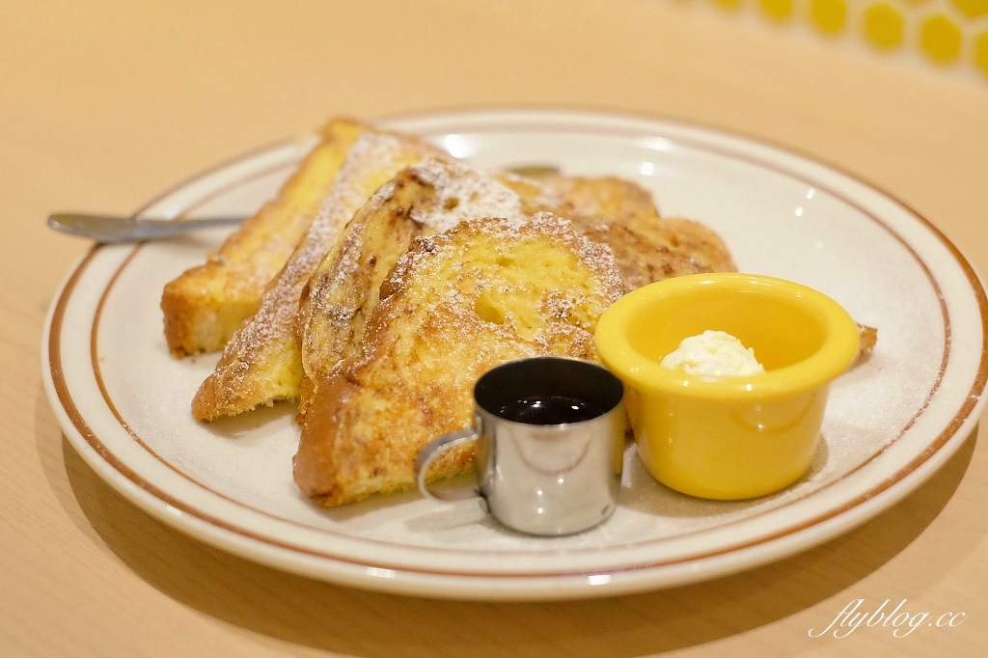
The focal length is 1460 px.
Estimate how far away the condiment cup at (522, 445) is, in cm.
37.4
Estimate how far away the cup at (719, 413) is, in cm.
38.8
